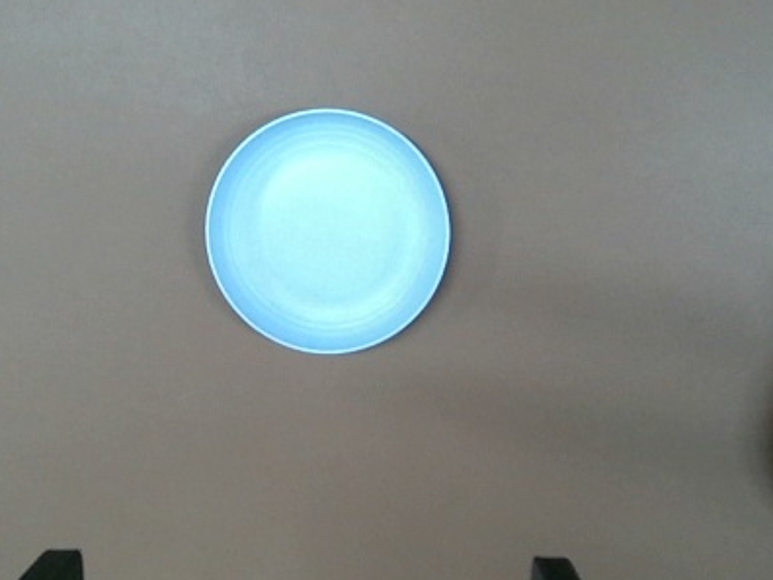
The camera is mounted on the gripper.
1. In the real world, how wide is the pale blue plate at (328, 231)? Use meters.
0.204 meters.
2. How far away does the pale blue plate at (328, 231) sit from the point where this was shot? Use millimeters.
638 millimeters.
